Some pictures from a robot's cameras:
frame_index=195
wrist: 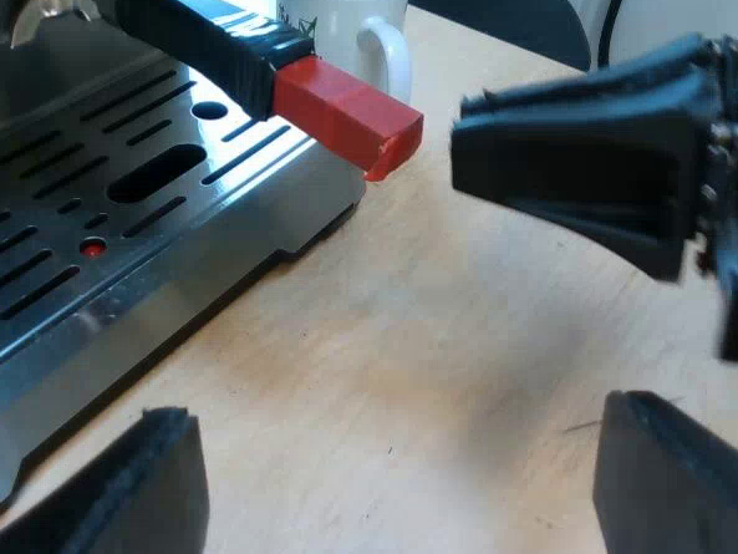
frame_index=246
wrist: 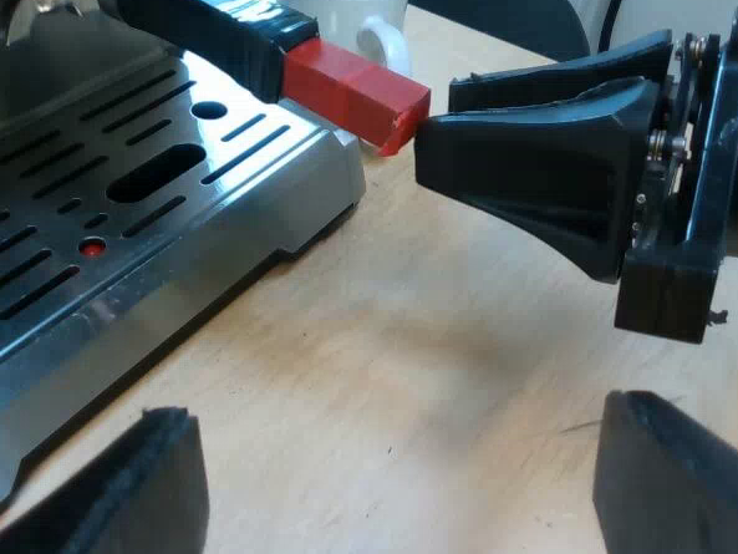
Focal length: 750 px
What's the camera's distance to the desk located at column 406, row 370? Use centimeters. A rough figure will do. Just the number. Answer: 36
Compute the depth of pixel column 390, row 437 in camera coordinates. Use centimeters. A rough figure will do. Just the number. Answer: 33
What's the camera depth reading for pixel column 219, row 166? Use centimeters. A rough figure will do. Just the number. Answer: 37
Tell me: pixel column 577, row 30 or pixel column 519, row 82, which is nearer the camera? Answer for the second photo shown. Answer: pixel column 519, row 82
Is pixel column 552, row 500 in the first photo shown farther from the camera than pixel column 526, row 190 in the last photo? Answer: Yes.
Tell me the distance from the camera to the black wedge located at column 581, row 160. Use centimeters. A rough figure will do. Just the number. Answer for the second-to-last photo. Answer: 20
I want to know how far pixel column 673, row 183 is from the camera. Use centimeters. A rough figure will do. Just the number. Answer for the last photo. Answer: 19
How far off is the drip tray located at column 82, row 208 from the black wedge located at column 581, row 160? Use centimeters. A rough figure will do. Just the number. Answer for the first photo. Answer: 23
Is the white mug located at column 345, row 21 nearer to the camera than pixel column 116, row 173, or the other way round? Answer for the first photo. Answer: pixel column 116, row 173
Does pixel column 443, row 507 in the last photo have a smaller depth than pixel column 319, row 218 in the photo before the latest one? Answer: Yes.
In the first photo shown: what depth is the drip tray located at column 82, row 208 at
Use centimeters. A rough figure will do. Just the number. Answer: 34
